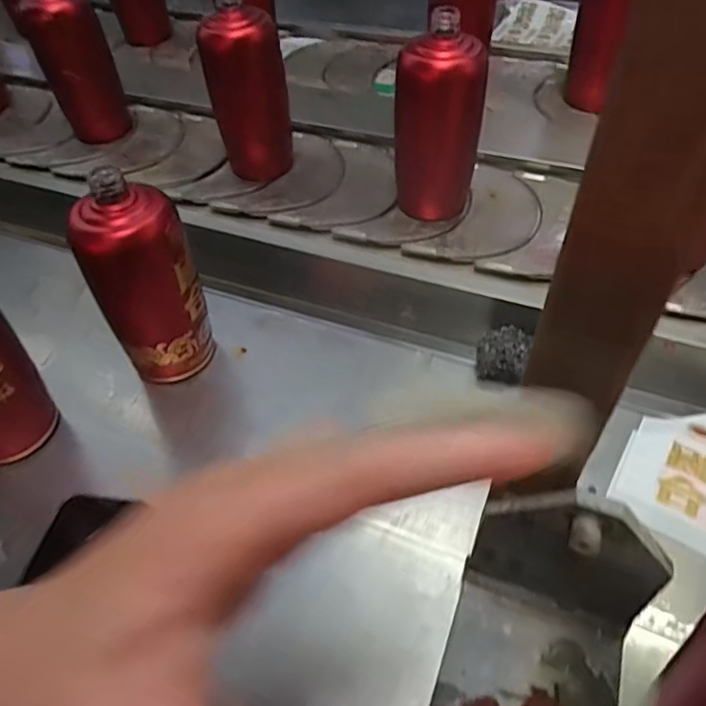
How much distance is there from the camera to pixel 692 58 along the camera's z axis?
15.6cm

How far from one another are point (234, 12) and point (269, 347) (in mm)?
339

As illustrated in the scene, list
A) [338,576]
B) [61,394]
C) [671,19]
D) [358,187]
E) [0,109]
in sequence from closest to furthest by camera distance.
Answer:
[671,19]
[338,576]
[61,394]
[358,187]
[0,109]

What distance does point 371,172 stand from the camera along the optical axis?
2.204 ft

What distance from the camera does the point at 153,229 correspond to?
427mm

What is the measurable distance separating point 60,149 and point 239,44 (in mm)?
357

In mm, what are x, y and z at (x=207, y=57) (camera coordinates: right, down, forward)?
(-147, -298, 586)

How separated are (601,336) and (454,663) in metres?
0.232

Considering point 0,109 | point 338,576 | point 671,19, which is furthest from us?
point 0,109

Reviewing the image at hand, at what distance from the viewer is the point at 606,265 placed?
0.681ft

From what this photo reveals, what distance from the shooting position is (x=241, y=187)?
2.285 ft

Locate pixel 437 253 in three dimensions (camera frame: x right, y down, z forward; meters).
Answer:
(0.085, -0.100, 0.586)

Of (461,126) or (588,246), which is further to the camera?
(461,126)

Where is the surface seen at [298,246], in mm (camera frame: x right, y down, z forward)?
(-56, -108, 593)

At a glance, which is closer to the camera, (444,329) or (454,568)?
(454,568)

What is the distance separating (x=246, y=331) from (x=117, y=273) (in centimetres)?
14.0

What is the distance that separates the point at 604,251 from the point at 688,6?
0.247 ft

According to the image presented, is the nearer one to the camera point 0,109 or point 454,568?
point 454,568

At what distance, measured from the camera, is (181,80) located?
3.474 ft

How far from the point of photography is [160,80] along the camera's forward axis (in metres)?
1.037

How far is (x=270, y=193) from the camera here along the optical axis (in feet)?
2.184

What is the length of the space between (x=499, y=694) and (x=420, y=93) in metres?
0.480

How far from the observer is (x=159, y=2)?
952mm
